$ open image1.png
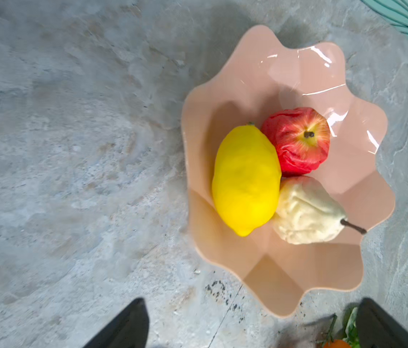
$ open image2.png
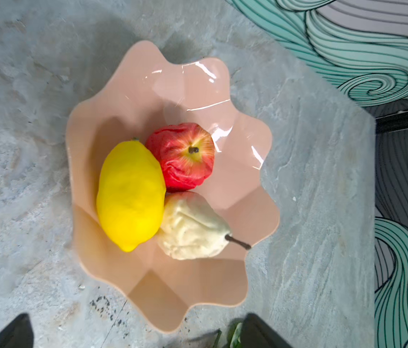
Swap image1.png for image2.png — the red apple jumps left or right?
Left
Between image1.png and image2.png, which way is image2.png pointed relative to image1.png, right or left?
Right
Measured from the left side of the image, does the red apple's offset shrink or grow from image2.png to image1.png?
Grow
